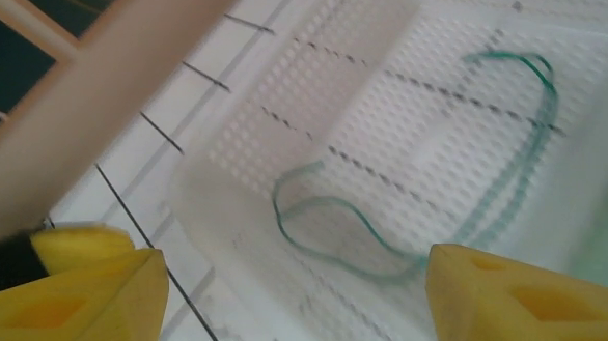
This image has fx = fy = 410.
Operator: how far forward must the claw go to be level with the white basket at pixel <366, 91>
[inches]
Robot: 13
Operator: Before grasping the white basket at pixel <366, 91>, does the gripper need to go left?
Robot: no
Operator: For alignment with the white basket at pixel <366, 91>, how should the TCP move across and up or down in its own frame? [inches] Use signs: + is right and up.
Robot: (3, -4)
